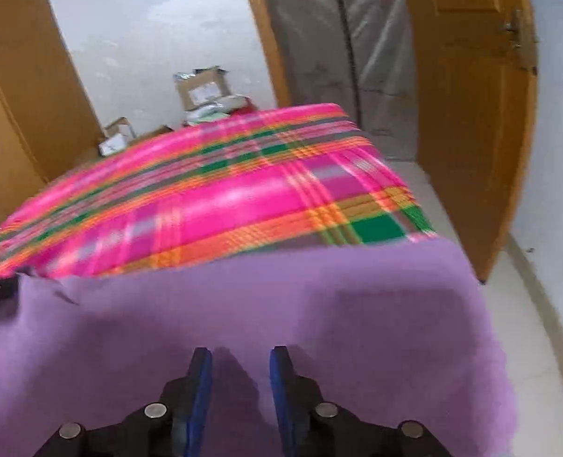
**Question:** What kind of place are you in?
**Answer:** You are indoors, in a room with a tiled floor and a wooden door.

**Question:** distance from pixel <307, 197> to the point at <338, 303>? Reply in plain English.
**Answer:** They're about 14.2 cm apart.

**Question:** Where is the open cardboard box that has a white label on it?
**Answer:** At the far end of the plaid cloth, near the wall

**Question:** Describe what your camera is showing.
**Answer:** Your dark gripper fingers point toward a purple cloth, with a bright pink plaid cloth behind it, some boxes and clutter at the back, and an open wooden door to the right.

